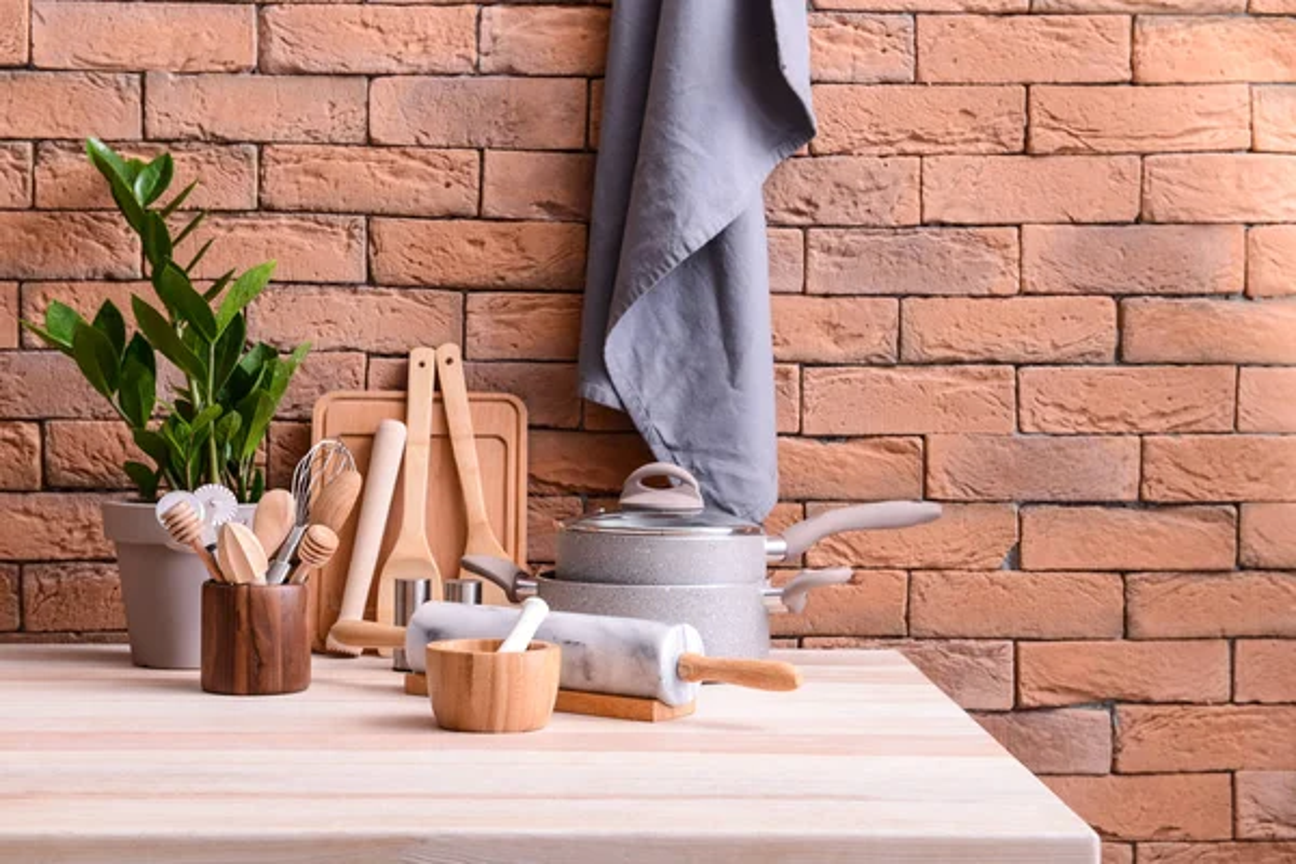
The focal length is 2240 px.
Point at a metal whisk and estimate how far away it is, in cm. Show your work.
Location: (305, 495)
Opposite edges: (271, 584), (335, 439)
Size in the image = √((335 − 271)² + (584 − 439)²) = 158 px
True size ≈ 17.5 cm
Distance = focal length × true size ÷ size in the image = 2240 × 17.5 ÷ 158 = 248.1 cm
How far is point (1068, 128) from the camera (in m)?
2.535
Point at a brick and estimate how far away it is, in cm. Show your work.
Location: (1139, 119)
Opposite edges: (1031, 119), (1249, 117)
Size in the image = √((1249 − 1031)² + (119 − 117)²) = 218 px
True size ≈ 24.7 cm
Distance = focal length × true size ÷ size in the image = 2240 × 24.7 ÷ 218 = 253.8 cm
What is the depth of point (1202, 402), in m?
2.535
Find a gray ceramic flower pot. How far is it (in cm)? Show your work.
Location: (158, 586)
Opposite edges: (139, 504), (178, 668)
Size in the image = √((178 − 139)² + (668 − 504)²) = 169 px
True size ≈ 17.2 cm
Distance = focal length × true size ÷ size in the image = 2240 × 17.2 ÷ 169 = 228.0 cm
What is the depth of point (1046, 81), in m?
2.536
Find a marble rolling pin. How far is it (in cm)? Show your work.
Location: (590, 651)
Opposite edges: (340, 625), (798, 681)
Size in the image = √((798 − 340)² + (681 − 625)²) = 461 px
True size ≈ 42.2 cm
Distance = focal length × true size ÷ size in the image = 2240 × 42.2 ÷ 461 = 205.0 cm
